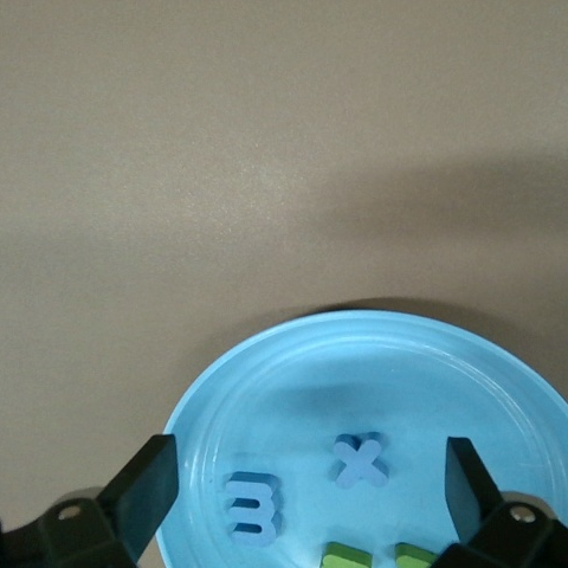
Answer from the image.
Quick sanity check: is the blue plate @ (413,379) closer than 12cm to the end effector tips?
yes
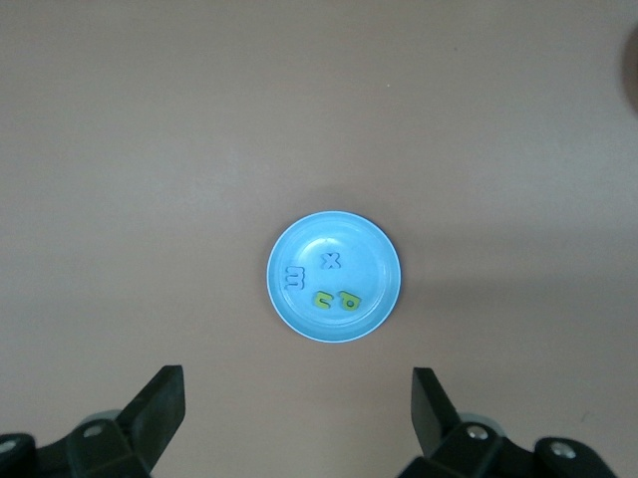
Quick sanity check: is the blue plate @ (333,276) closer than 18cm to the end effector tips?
no
